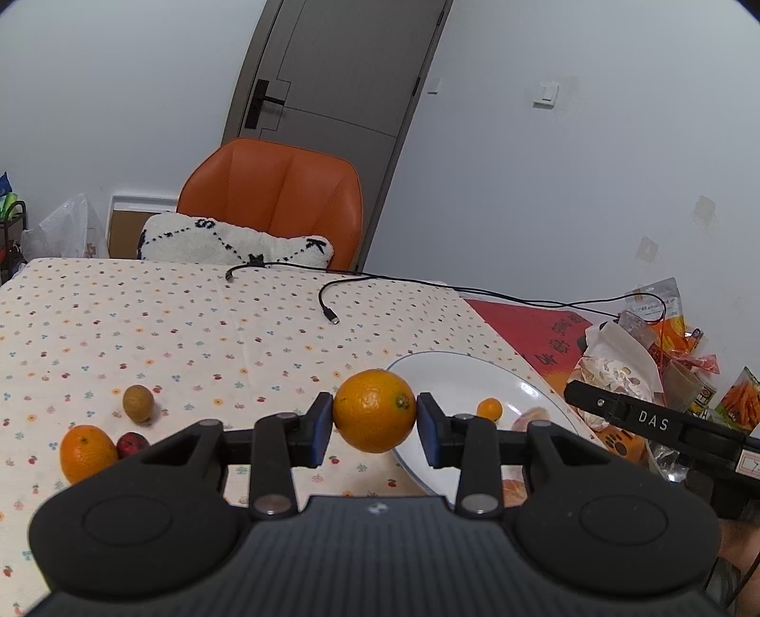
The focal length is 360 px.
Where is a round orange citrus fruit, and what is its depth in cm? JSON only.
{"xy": [373, 407], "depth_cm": 13.8}
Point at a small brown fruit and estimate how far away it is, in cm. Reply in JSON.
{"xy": [138, 399], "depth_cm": 20.3}
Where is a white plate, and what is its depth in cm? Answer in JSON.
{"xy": [457, 380], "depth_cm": 35.1}
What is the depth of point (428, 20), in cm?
132.5
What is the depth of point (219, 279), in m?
0.43
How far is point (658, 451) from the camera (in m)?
0.31
